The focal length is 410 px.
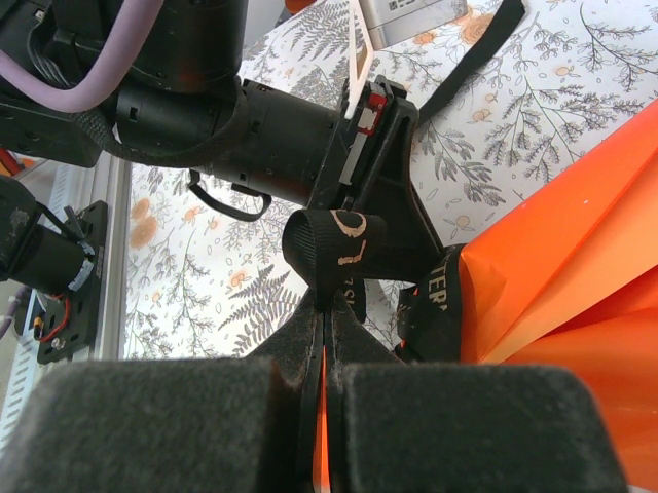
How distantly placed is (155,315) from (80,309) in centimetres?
10.7

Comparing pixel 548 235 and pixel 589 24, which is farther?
pixel 589 24

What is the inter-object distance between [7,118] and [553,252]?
25.7cm

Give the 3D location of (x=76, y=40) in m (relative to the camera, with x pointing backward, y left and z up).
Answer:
(-0.155, 0.099, 0.079)

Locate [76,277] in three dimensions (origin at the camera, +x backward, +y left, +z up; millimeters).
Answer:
(-431, 274, -35)

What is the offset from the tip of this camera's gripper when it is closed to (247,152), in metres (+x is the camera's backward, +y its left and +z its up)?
(-0.048, 0.039, 0.064)

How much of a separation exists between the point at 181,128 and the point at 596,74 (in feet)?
0.99

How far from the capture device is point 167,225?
438mm

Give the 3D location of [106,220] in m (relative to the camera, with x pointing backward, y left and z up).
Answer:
(-0.494, 0.276, 0.030)

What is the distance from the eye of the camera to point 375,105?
0.18 m

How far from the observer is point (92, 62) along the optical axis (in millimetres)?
159

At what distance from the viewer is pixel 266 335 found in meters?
0.32

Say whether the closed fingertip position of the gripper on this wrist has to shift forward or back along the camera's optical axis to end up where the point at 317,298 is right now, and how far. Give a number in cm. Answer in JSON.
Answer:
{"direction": "back", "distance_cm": 2.2}

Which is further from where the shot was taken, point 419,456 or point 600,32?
point 600,32

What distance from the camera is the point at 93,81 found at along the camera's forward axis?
0.14 meters

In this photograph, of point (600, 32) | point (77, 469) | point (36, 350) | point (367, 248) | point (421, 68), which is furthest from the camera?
point (36, 350)

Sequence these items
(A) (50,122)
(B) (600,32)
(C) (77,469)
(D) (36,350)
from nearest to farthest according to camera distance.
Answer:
(C) (77,469), (A) (50,122), (B) (600,32), (D) (36,350)

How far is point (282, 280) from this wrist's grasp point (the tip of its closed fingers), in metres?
0.19

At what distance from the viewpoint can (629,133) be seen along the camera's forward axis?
0.20m

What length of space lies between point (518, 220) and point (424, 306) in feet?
0.22

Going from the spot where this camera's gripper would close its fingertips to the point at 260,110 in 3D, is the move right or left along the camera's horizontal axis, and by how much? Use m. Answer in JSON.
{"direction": "left", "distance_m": 0.032}

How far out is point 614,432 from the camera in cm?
15.3

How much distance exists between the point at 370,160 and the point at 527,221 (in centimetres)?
8.7

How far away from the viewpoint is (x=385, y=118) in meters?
0.19

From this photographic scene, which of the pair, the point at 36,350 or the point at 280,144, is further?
the point at 36,350

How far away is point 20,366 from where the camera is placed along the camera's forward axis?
0.43 meters

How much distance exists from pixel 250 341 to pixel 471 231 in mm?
187
